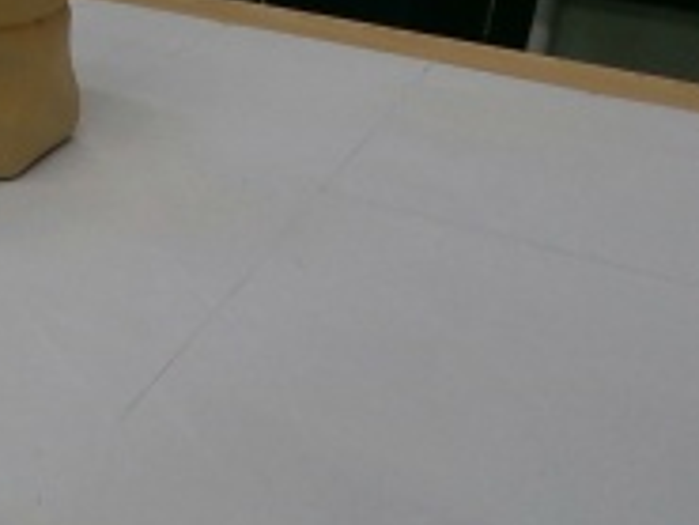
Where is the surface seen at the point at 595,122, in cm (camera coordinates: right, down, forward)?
(10.7, -6.2, 37.8)

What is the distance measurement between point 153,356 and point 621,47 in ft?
5.235

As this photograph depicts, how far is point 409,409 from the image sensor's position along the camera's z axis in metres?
0.218

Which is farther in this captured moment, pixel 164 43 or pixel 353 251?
pixel 164 43

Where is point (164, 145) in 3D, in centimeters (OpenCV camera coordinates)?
(-7.6, -4.8, 33.1)

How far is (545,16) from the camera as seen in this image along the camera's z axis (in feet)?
5.325

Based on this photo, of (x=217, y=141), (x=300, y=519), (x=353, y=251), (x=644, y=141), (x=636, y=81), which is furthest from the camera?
(x=636, y=81)

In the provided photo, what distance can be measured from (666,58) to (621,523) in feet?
5.222

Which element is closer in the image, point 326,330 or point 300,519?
point 300,519

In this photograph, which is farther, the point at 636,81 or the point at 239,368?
the point at 636,81

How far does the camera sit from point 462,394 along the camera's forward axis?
22.4 cm

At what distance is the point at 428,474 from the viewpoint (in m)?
0.200

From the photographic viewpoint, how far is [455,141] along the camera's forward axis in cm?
35.3

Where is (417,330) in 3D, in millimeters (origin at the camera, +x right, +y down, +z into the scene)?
(19, 20, 245)

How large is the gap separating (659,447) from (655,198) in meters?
0.134

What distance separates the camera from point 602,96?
40.4 cm

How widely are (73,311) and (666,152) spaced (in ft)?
0.821

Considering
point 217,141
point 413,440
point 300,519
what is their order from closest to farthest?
point 300,519 < point 413,440 < point 217,141

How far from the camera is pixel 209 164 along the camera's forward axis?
1.049ft

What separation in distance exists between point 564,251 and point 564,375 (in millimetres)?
66

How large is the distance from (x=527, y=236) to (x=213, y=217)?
109mm

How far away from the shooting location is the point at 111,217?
0.282 metres

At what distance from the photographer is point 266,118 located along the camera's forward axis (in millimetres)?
359
